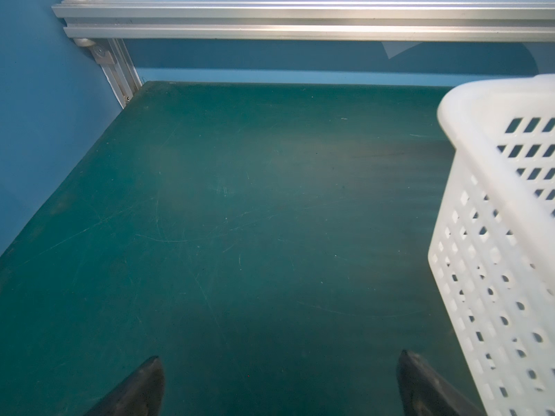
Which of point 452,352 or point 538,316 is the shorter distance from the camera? Point 538,316, it seems.
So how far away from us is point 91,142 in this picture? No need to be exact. The depth is 353 millimetres.
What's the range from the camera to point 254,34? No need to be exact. That's 302 millimetres.
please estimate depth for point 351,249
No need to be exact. It's 189 millimetres away.
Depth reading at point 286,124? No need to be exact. Approximately 297 millimetres.
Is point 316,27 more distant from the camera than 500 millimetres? No.
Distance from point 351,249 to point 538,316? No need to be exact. It's about 108 millimetres.
